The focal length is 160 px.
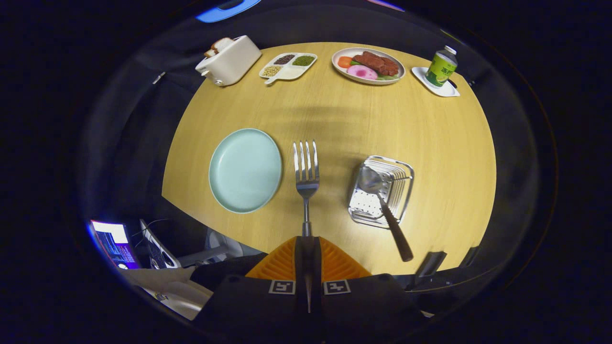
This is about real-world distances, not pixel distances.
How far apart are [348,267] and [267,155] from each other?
0.297 meters

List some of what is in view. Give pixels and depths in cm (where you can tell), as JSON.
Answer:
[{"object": "fork", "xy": [306, 174]}, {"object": "pale green plate", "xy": [245, 169], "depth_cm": 33.8}, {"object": "wire cutlery holder", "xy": [384, 192]}, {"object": "table", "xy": [430, 133], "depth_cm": 25.8}]

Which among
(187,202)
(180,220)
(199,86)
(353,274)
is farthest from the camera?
(180,220)

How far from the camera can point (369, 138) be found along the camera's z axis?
289 mm

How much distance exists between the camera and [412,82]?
278 mm

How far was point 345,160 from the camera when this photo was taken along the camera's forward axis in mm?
295

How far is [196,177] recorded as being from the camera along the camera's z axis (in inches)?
15.04

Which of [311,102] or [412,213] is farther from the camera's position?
[311,102]

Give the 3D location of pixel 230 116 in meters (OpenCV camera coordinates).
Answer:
(-0.230, -0.206, 0.379)

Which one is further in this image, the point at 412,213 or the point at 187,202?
the point at 187,202

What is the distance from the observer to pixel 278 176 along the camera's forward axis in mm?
312

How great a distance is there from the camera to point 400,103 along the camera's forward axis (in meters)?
0.281

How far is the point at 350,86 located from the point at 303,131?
0.602 feet

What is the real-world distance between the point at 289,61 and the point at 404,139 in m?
0.416

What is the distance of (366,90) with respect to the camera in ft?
0.994

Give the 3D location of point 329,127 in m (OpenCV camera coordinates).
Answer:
(0.042, -0.122, 0.310)

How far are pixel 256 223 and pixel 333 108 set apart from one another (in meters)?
0.341

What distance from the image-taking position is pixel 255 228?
1.069 feet
